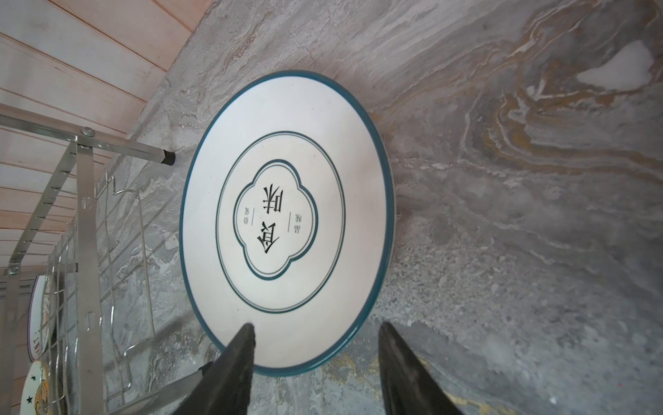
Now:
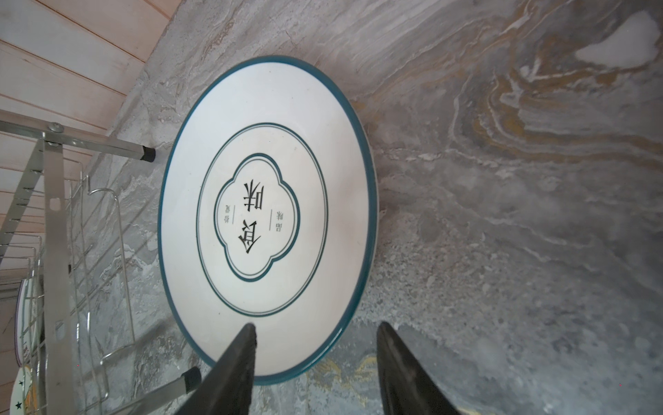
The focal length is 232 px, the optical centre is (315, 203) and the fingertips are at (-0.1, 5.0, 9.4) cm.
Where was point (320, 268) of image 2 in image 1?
[338, 268]
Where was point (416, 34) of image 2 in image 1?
[430, 53]
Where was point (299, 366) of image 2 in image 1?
[314, 360]
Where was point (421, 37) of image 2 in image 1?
[434, 57]
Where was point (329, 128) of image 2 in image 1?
[347, 137]
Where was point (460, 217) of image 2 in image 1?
[470, 222]
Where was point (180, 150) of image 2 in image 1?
[203, 155]
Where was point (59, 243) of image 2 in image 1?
[90, 240]
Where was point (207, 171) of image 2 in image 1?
[227, 175]
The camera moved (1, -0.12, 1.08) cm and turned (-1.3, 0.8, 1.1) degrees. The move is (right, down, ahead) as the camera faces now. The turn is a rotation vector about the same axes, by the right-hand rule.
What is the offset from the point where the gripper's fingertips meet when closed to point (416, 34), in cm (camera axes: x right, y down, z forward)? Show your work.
Match in image 1: (430, 53)
Lens distortion: small, but non-square pixels can throw off triangulation
Estimated depth ≈ 12.9 cm
Right of the camera ≈ 5.7 cm
Down from the camera ≈ -8.9 cm
From the fingertips = (right, down, depth) − fingertips = (5.7, -8.9, 12.9) − (-0.1, 5.0, 9.4) = (5.8, -13.9, 3.5) cm
If I closed now, would that point be between the fingertips? no
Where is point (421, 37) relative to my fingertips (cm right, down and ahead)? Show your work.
Match in image 1: (434, 57)
Lens distortion: small
With the camera's turn undone = (434, 57) rotated by (1.3, -0.8, -1.1) degrees = (429, 48)
Parallax in y = 48 − 37 = 11 px
Pixels from centre = 48 − 203 = -155 px
Depth = (focal length × move down − pixels from centre × move ahead) / parallax = (232 × (-0.12) − (-155) × 1.08) / 11 = (-27.84 − (-167.4)) / 11 = 139.56 / 11 = 12.7 cm
Right of the camera ≈ 5.8 cm
Down from the camera ≈ -8.6 cm
From the fingertips = (right, down, depth) − fingertips = (5.8, -8.6, 12.7) − (-0.1, 5.0, 9.4) = (5.9, -13.6, 3.3) cm
If I closed now, would that point be between the fingertips? no
